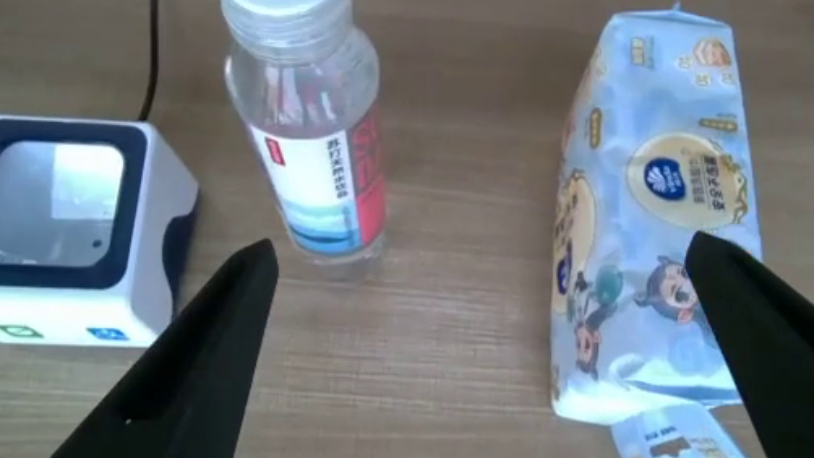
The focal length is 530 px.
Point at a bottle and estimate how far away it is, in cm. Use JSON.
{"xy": [300, 72], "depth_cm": 18.4}
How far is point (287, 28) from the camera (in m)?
0.17
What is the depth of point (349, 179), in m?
0.24
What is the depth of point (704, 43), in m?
0.32
